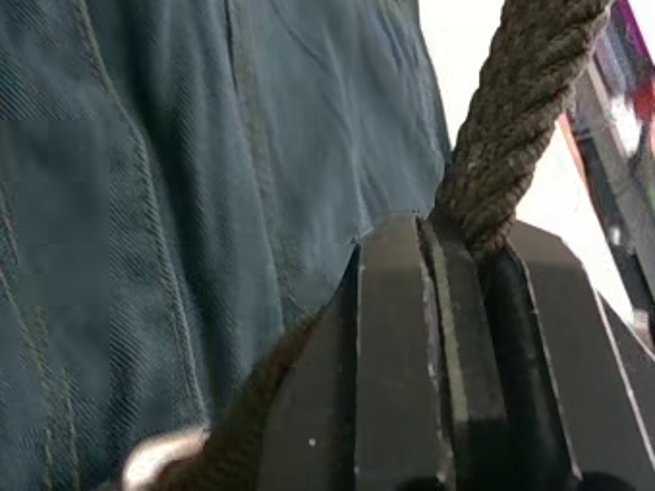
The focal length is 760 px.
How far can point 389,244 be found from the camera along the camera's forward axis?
8.1 centimetres

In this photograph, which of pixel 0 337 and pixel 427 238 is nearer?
pixel 427 238

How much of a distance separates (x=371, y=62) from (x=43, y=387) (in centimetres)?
23.9

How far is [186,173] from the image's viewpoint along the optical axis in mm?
204

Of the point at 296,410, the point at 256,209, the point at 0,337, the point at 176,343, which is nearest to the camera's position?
the point at 296,410

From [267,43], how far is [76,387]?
16.0cm

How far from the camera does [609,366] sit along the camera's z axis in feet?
0.209

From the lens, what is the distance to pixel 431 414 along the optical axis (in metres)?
0.060

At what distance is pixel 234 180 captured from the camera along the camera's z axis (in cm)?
22.8

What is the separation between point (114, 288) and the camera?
17.8cm

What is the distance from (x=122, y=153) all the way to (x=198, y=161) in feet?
0.075

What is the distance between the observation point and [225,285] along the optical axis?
20.4cm

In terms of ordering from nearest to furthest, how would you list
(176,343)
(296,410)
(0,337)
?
(296,410) < (0,337) < (176,343)

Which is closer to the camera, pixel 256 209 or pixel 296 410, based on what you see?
pixel 296 410

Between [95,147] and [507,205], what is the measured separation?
0.128m

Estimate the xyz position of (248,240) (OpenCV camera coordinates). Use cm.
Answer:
(-2.3, -0.2, 22.4)

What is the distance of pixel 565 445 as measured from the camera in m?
0.058

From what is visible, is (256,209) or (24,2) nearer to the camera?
(24,2)

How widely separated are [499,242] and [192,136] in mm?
144

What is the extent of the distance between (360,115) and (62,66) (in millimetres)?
171

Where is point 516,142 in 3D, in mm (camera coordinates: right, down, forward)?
(20, -11, 81)

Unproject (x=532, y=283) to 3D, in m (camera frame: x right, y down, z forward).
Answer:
(0.019, 0.004, 0.072)

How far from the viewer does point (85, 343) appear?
167 millimetres
